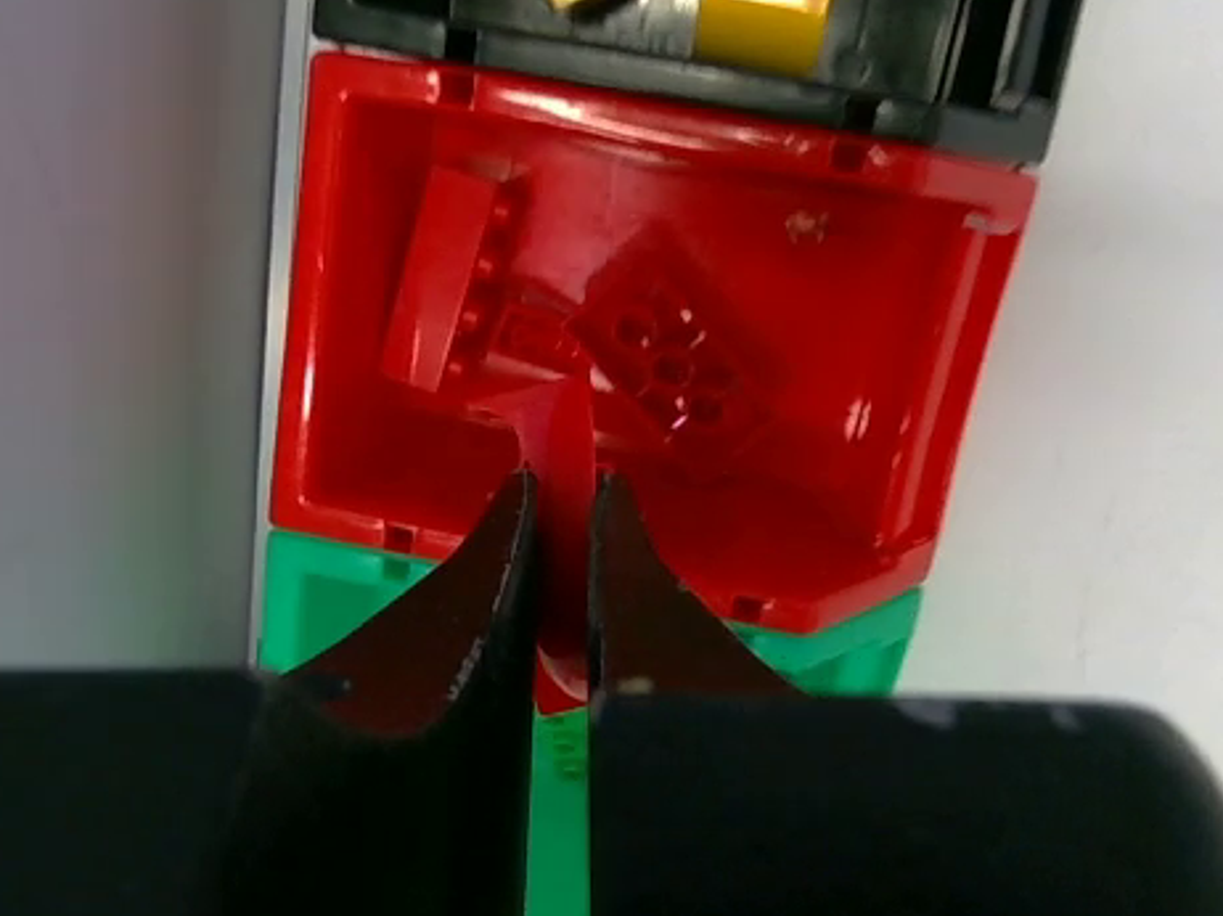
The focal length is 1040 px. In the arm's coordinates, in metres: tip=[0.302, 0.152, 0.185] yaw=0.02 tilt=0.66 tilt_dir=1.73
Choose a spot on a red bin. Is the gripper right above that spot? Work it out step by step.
Red bin: pixel (935, 377)
Going straight down, the gripper lands at: (656, 310)
Offset right in the picture: about 0.076 m
Offset up in the picture: about -0.012 m
Picture right, in the arm's axes = (cos(yaw), sin(yaw)) = (cos(0.02), sin(0.02)) = (1.000, 0.020)
Picture up, in the arm's axes = (-sin(yaw), cos(yaw)) = (-0.020, 1.000)
Move = offset right * picture right + offset up * picture up = 0.076 * (1.000, 0.020) + (-0.012) * (-0.020, 1.000) = (0.076, -0.010) m
Target = tip + move = (0.302, 0.152) + (0.076, -0.010) = (0.378, 0.142) m
Length of the move = sqrt(0.076^2 + (-0.010)^2) = 0.077 m
Lined up (within 0.02 m)? 0.077 >= 0.02, so no
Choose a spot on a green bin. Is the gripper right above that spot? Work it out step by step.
Green bin: pixel (856, 647)
Going straight down, the gripper lands at: (656, 310)
Offset right in the picture: about 0.058 m
Offset up in the picture: about -0.085 m
Picture right, in the arm's axes = (cos(yaw), sin(yaw)) = (cos(0.02), sin(0.02)) = (1.000, 0.020)
Picture up, in the arm's axes = (-sin(yaw), cos(yaw)) = (-0.020, 1.000)
Move = offset right * picture right + offset up * picture up = 0.058 * (1.000, 0.020) + (-0.085) * (-0.020, 1.000) = (0.060, -0.084) m
Target = tip + move = (0.302, 0.152) + (0.060, -0.084) = (0.362, 0.068) m
Length of the move = sqrt(0.060^2 + (-0.084)^2) = 0.103 m
Lined up (within 0.02 m)? 0.103 >= 0.02, so no
